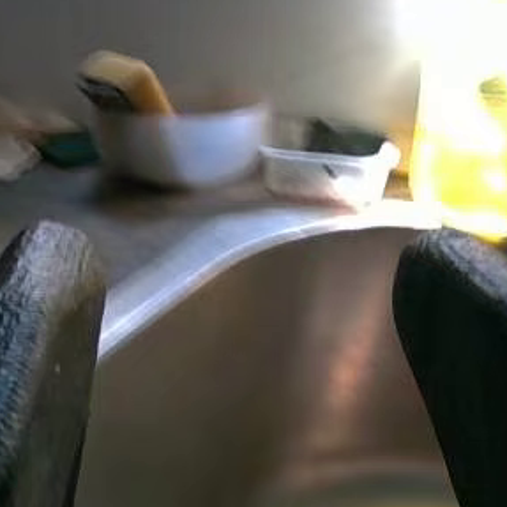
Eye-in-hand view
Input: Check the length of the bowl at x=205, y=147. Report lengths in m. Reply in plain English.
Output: In the real world, the longest dimension of the bowl at x=205, y=147 is about 0.120 meters.
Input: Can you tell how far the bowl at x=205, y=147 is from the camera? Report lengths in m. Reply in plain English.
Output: The depth of the bowl at x=205, y=147 is 0.489 meters.
